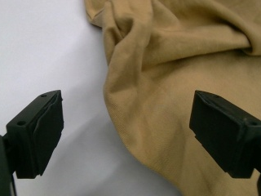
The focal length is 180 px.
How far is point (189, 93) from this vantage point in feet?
0.417

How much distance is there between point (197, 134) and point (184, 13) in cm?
11.7

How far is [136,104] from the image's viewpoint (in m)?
0.111

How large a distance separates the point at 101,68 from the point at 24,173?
9.7 cm

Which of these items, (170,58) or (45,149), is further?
(170,58)

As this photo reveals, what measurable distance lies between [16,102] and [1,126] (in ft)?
0.062

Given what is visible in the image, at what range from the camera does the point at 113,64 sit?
0.101m

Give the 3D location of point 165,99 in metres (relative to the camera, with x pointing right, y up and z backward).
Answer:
(0.023, -0.001, -0.121)

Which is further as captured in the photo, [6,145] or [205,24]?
[205,24]

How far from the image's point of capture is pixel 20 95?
0.123 meters

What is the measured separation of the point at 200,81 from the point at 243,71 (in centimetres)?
4.4

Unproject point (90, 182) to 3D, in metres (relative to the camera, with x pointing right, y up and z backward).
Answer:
(-0.024, -0.051, -0.106)

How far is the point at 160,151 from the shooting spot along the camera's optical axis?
4.10 inches

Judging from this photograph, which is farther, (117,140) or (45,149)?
(117,140)

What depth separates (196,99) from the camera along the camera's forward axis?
9.3cm

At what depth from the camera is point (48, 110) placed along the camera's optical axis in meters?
0.075

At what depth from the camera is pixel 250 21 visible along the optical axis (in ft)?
0.539
